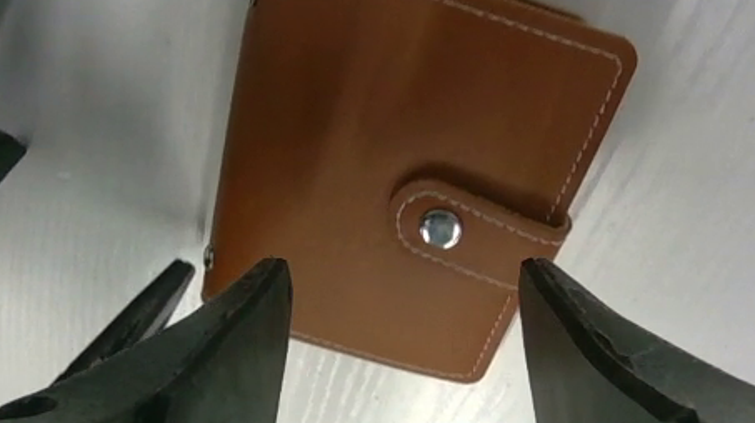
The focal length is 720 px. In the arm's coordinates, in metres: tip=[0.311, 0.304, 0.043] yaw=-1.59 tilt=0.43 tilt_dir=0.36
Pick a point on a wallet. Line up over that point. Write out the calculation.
Wallet: pixel (430, 89)
Going straight down, the gripper lands at: (415, 228)
Offset right in the picture ≈ 0.003 m
Offset up in the picture ≈ 0.032 m
Picture right, in the arm's axes = (cos(yaw), sin(yaw)) = (cos(-1.59), sin(-1.59)) = (-0.019, -1.000)
Picture up, in the arm's axes = (-sin(yaw), cos(yaw)) = (1.000, -0.019)
Move = offset right · picture right + offset up · picture up = 0.003 · (-0.019, -1.000) + 0.032 · (1.000, -0.019) = (0.032, -0.004) m
Goal = tip + move = (0.311, 0.304) + (0.032, -0.004) = (0.343, 0.300) m
Distance to move = √(0.032² + (-0.004)²) = 0.032 m
Lined up to begin with (within 0.02 m)? 0.032 ≥ 0.02, so no
